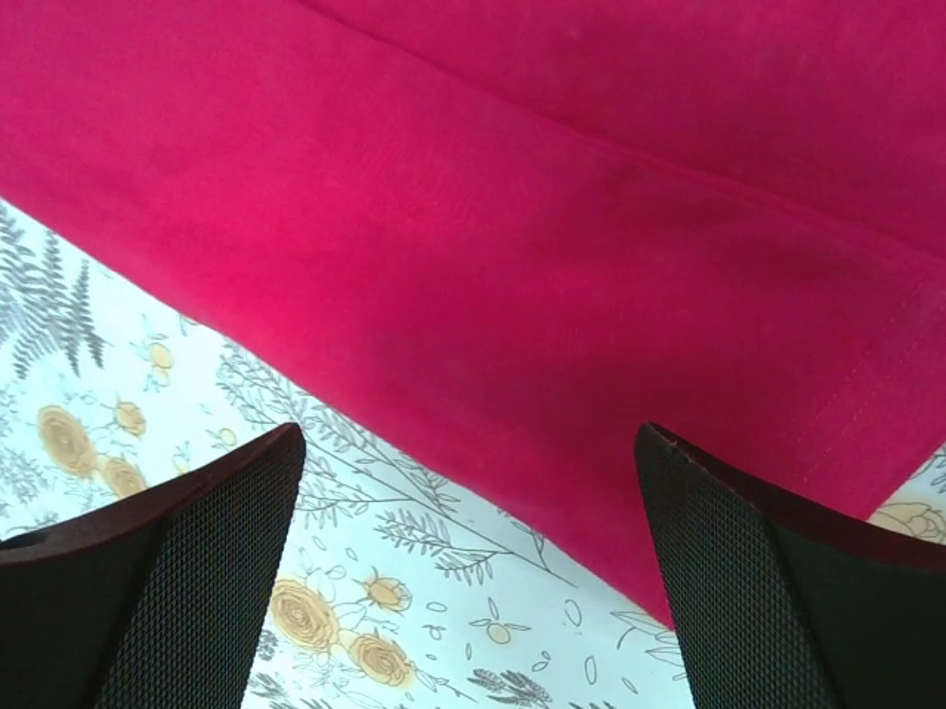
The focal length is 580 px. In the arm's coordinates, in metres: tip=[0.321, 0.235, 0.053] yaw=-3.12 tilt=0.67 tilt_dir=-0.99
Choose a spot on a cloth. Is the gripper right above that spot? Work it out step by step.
Cloth: at (523, 229)
Where the gripper would land: (511, 393)
Gap right in the picture ≈ 0.004 m
Gap up in the picture ≈ 0.049 m
Picture right, in the arm's axes = (cos(yaw), sin(yaw)) = (cos(-3.12), sin(-3.12)) = (-1.000, -0.022)
Picture up, in the arm's axes = (-sin(yaw), cos(yaw)) = (0.022, -1.000)
Move = gap right × picture right + gap up × picture up = 0.004 × (-1.000, -0.022) + 0.049 × (0.022, -1.000) = (-0.003, -0.049) m
New position = tip + move = (0.321, 0.235) + (-0.003, -0.049) = (0.318, 0.186) m
Distance to move = √((-0.003)² + (-0.049)²) = 0.049 m
Lined up (within 0.02 m)? 0.049 ≥ 0.02, so no
